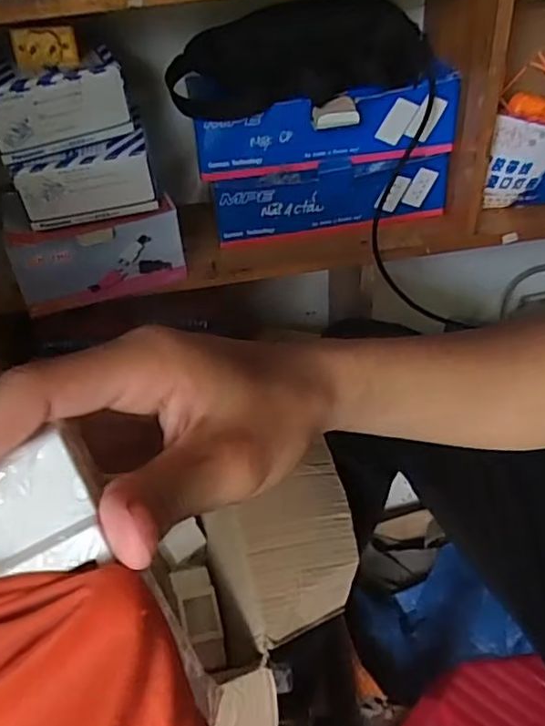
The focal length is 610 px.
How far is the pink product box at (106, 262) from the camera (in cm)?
67.9
